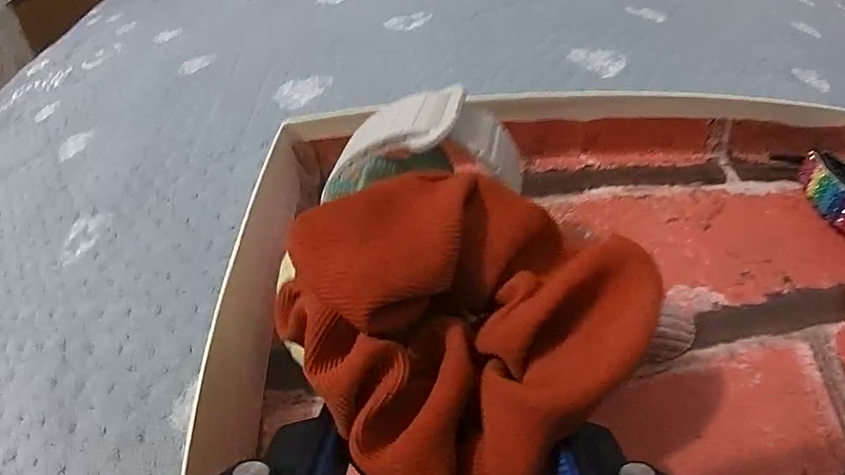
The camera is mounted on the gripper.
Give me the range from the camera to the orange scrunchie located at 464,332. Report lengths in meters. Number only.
0.093

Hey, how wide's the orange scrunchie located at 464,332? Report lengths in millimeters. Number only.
70

